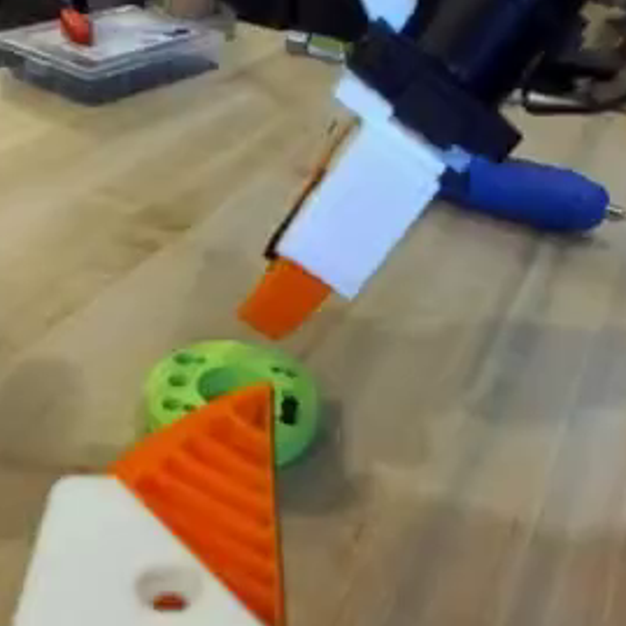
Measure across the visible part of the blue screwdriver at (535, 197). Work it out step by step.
Physical size ≈ 4.4 cm
Edge pixels: (529, 224), (544, 165)
Size in pixels = √((544 - 529)² + (224 - 165)²) = 61 px
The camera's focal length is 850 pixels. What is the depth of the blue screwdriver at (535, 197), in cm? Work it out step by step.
Depth = focal length · physical size / size in pixels = 850 · 4.4 / 61 = 61.3 cm
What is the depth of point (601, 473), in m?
0.434
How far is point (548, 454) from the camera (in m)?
0.441
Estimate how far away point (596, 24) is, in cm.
156.1
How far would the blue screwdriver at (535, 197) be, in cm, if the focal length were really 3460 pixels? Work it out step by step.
Depth = focal length · physical size / size in pixels = 3460 · 4.4 / 61 = 249.6 cm
